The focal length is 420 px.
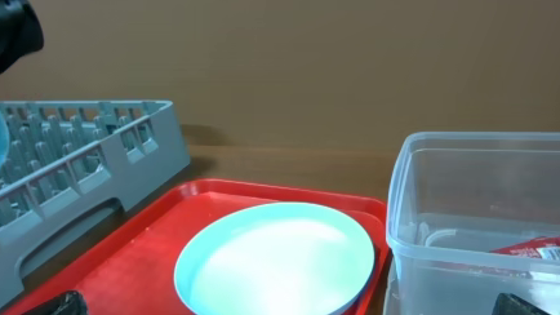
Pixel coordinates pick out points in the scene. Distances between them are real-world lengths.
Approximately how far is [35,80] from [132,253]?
0.543 m

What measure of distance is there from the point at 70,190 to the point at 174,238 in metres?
0.128

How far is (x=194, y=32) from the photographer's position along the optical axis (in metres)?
0.647

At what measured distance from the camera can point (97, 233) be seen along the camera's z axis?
0.497 metres

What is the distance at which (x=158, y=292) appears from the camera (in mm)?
392

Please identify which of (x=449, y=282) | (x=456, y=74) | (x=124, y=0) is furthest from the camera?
(x=124, y=0)

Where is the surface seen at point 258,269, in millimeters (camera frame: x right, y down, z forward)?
(-20, 107, 400)

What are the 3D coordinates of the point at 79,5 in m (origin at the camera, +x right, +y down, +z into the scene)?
(-0.335, -0.254, 0.704)

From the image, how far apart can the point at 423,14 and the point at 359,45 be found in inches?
3.54

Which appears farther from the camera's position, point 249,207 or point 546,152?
point 249,207

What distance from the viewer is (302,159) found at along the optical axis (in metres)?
0.622

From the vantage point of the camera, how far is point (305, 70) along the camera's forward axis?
60.9 centimetres

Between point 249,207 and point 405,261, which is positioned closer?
point 405,261

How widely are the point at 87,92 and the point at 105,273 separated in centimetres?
46.1

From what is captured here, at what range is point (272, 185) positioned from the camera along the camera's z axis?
0.562m

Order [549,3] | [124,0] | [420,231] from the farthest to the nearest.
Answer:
[124,0], [549,3], [420,231]

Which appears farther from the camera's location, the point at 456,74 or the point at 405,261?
the point at 456,74

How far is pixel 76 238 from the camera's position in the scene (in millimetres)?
484

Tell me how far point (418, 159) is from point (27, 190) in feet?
1.272

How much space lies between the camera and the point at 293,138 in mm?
664

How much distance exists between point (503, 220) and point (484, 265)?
19.6 cm

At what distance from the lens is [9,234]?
16.30 inches

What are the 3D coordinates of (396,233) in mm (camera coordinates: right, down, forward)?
(75, 49, 267)
